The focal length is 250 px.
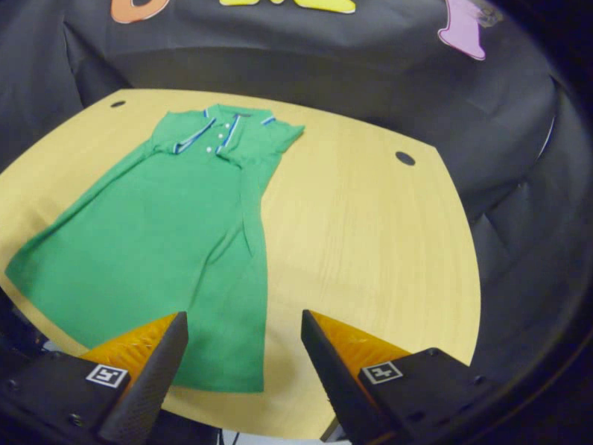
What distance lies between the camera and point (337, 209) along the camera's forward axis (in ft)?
1.209

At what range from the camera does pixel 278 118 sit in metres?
0.539

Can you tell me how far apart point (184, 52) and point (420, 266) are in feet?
2.709

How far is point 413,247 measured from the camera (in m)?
0.349

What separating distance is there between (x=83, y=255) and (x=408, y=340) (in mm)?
444

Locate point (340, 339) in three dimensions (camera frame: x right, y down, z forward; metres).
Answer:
(0.028, 0.070, 0.113)

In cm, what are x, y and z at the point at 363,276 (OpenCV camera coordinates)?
(9.0, 7.9, 29.9)

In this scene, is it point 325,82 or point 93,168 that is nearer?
point 93,168

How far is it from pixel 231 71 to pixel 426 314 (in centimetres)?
77.0

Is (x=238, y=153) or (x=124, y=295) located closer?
(x=124, y=295)

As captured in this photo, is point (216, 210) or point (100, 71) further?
point (100, 71)

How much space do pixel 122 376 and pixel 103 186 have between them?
367 mm

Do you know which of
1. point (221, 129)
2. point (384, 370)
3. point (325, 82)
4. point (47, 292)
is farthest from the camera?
point (325, 82)

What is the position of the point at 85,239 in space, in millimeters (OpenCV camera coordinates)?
(-282, 32, 229)

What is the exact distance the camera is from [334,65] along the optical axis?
0.489m

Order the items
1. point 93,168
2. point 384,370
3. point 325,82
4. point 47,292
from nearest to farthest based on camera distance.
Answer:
point 384,370 < point 47,292 < point 93,168 < point 325,82

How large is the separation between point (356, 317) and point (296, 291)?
0.083 meters

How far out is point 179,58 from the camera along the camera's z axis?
0.493 meters

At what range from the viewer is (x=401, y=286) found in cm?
29.9

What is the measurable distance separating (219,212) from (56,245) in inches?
10.09

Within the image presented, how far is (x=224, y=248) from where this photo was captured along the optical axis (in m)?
0.281

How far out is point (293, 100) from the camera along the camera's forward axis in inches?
23.90

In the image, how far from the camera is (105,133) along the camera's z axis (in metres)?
0.394
